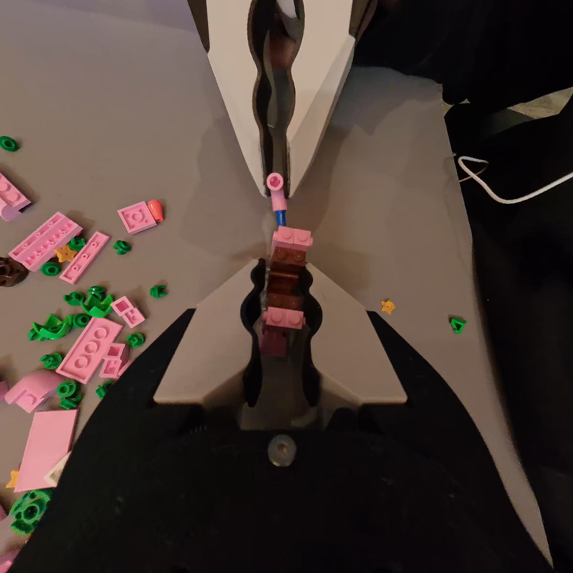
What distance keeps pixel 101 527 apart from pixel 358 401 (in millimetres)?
56

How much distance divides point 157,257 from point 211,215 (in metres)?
0.04

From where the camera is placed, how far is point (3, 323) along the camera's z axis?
12.4 centimetres

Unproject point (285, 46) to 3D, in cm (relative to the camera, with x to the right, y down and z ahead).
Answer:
(-0.1, -14.3, 14.3)

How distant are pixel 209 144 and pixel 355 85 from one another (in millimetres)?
141

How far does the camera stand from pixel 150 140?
0.532 feet

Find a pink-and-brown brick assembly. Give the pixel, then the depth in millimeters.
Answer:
(286, 279), 133 millimeters

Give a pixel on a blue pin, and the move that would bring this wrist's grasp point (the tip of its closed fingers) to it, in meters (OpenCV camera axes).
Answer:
(280,217), offset (-0.003, -0.021, -0.029)

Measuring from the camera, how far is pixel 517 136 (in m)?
0.20

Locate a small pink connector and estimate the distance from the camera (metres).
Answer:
(277,192), 0.119 metres

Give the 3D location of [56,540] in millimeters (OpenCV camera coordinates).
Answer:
(-40, 44, 42)

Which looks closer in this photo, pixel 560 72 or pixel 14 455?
pixel 14 455

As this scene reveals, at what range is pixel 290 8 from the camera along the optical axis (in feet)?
0.40

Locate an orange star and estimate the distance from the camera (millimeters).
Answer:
(387, 307), 161 millimeters

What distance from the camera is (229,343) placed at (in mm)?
80

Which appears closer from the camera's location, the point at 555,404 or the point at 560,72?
the point at 555,404

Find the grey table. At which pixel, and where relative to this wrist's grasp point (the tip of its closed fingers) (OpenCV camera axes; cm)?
(124,124), offset (-10.9, -9.5, 0.9)

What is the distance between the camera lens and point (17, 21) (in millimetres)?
165

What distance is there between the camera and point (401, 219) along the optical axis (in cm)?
18.3

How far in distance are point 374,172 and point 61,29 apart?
246 mm

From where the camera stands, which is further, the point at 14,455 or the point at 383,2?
the point at 383,2

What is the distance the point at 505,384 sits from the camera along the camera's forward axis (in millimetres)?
161
